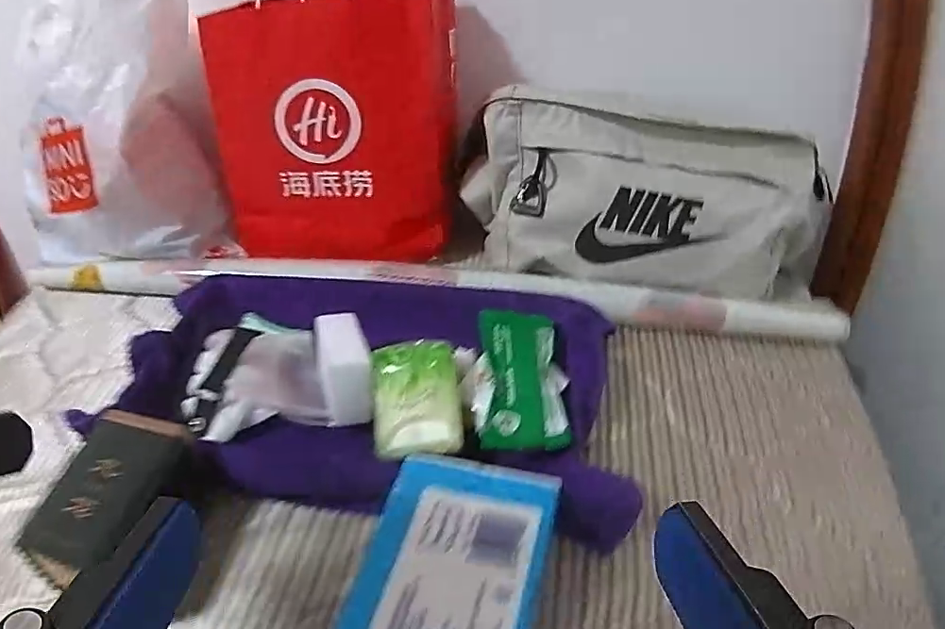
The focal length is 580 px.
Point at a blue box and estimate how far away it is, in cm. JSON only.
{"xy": [446, 607], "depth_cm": 25.0}
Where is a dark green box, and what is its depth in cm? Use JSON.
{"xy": [101, 494], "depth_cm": 29.5}
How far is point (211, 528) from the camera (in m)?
0.353
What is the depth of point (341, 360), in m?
0.386
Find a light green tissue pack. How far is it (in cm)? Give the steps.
Position in the image: (414, 400)
Opposite edges: (373, 401), (464, 396)
Span in the image = √((464 - 373)² + (401 - 396)²) = 91 px
True span ≈ 5.9 cm
Depth = focal length × true span / span in the image = 580 × 5.9 / 91 = 37.6 cm
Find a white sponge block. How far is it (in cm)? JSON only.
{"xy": [344, 367], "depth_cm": 38.3}
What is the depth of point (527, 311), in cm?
47.7
